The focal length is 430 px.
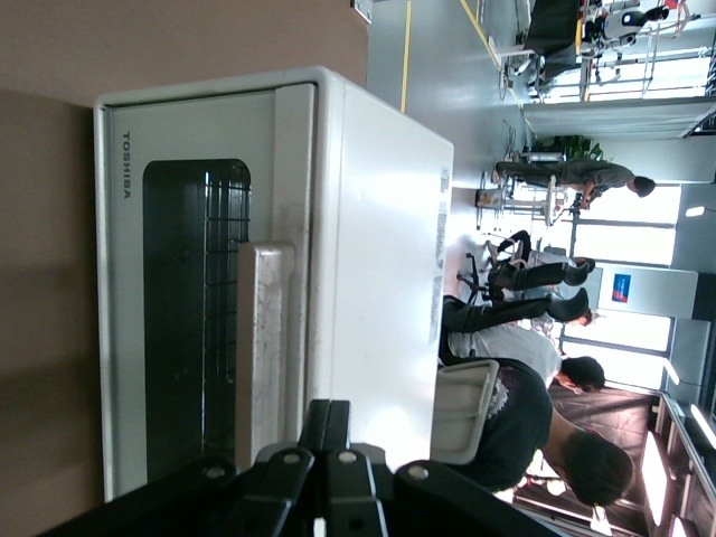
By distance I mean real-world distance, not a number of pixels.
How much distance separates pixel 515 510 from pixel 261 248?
0.145m

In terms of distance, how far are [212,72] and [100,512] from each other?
394mm

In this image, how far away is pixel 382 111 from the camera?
24.3 cm

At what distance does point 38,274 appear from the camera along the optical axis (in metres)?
0.282

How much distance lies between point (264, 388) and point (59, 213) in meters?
0.207

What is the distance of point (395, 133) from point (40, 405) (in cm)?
29.8

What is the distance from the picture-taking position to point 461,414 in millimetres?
1420

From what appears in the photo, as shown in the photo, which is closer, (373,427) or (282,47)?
(373,427)

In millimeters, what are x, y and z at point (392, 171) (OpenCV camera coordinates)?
(18, -59, 263)

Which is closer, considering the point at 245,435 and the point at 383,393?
the point at 245,435

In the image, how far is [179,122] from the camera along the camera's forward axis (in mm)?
246

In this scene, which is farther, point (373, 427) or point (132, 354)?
point (132, 354)

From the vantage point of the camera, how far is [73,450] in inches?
12.33

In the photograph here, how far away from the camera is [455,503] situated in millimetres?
90

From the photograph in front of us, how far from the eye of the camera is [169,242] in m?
0.312

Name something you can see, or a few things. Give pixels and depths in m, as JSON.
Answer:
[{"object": "door handle", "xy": [266, 348], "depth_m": 0.199}]

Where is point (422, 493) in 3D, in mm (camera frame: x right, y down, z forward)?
(13, 50, 95)

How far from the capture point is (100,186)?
0.283 meters
